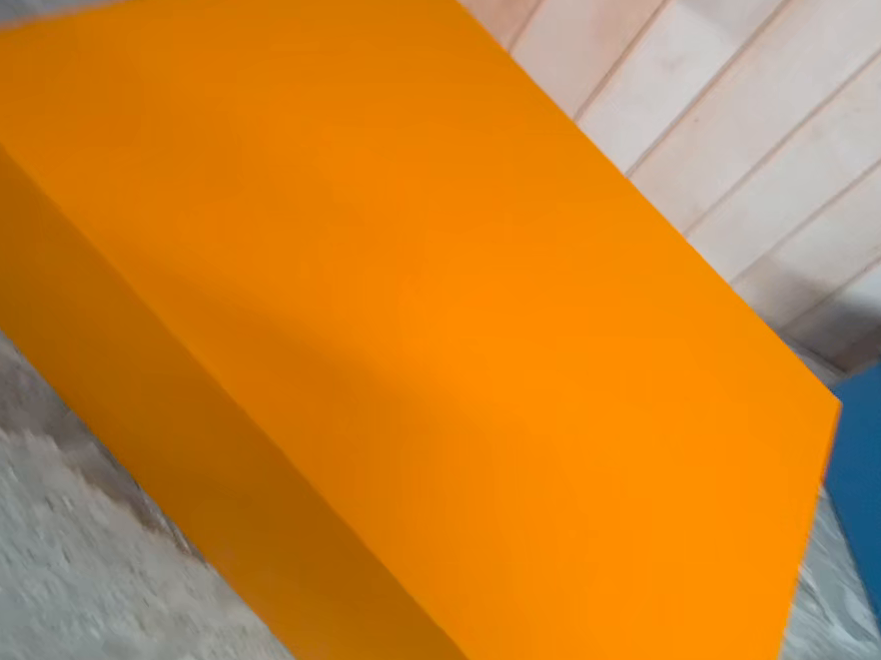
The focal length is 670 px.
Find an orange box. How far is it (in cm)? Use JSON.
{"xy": [476, 432], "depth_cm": 22.3}
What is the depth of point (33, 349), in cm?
27.6
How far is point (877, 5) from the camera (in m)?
0.43
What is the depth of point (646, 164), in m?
0.54
